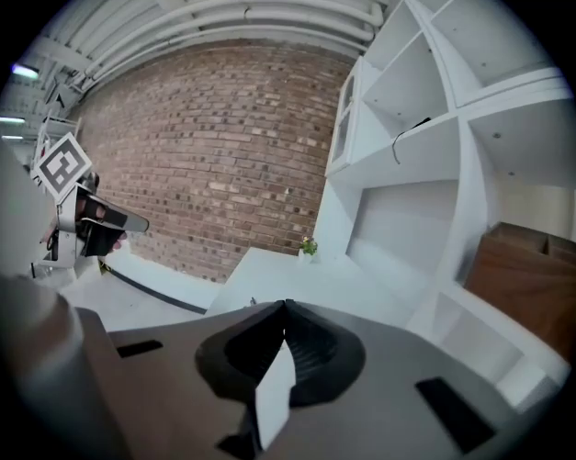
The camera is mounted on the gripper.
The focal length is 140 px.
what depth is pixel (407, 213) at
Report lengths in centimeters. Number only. 47.1
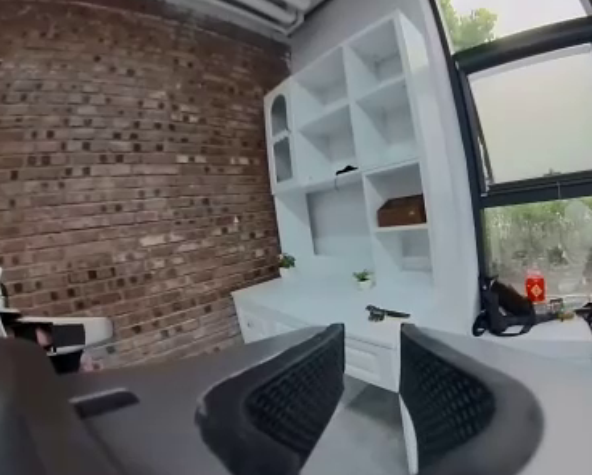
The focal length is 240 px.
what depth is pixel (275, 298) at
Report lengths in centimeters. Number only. 113.4
